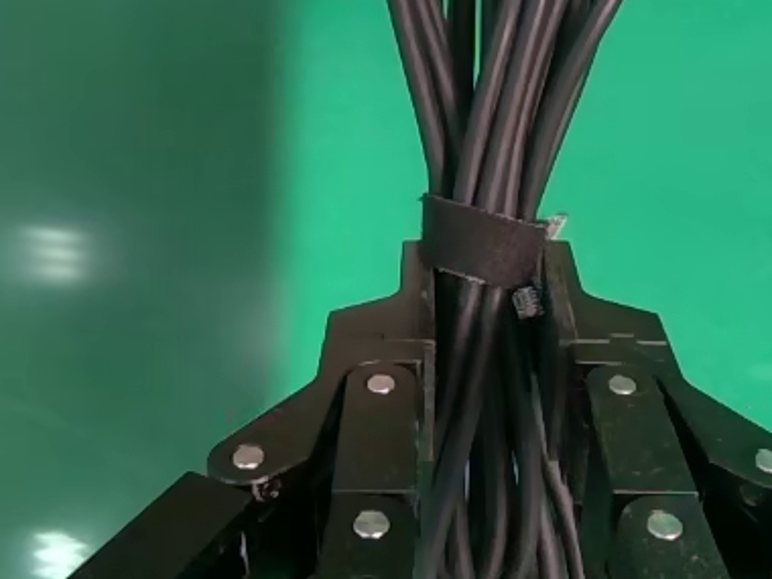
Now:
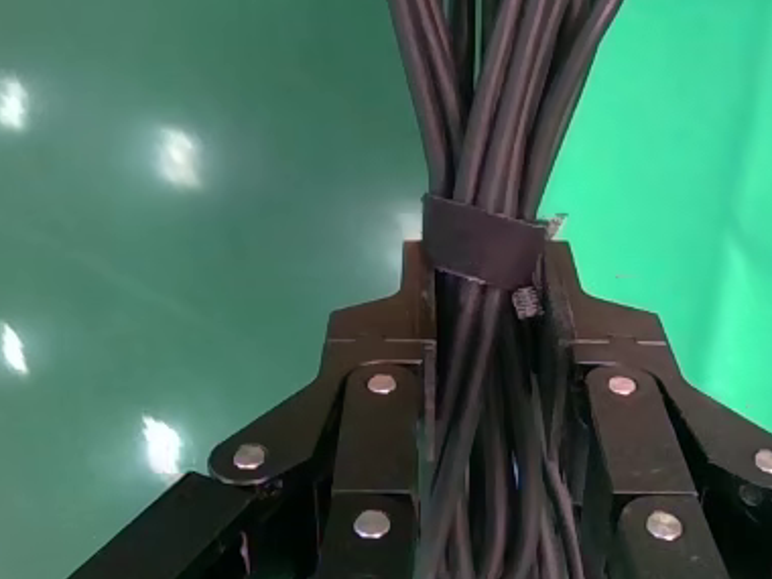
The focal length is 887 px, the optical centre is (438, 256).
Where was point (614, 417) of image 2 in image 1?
on the gripper
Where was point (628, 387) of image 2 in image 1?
on the gripper
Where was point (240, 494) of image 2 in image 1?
on the gripper
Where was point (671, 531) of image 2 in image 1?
on the gripper
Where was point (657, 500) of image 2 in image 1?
on the gripper
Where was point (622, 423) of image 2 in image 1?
on the gripper
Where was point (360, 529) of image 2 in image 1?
on the gripper
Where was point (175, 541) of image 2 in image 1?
on the gripper
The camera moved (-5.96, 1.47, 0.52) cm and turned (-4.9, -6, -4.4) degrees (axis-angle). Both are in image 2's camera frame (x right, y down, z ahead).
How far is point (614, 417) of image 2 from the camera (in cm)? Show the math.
Match in image 1: it moves with the camera, so can't triangulate
Depth ≈ 11.4 cm
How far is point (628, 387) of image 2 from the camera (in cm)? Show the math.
Match in image 1: it moves with the camera, so can't triangulate
Depth ≈ 12.2 cm
